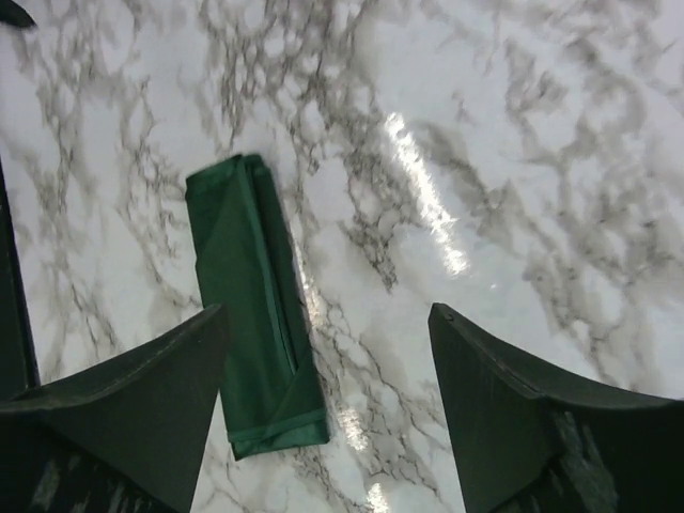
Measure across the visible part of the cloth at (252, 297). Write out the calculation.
Physical span ≈ 24.1 cm
Opposite edges: (226, 160), (281, 449)
Apparent span = √((281 − 226)² + (449 − 160)²) = 294 px
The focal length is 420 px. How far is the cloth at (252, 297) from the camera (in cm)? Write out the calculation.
Distance from the camera = focal length × physical span / apparent span = 420 × 24.1 / 294 = 34.4 cm
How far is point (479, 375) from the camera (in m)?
0.097
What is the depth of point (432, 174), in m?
0.334
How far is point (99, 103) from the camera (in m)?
0.453
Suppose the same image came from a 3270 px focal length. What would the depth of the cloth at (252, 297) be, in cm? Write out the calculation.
Distance from the camera = focal length × physical span / apparent span = 3270 × 24.1 / 294 = 268.1 cm
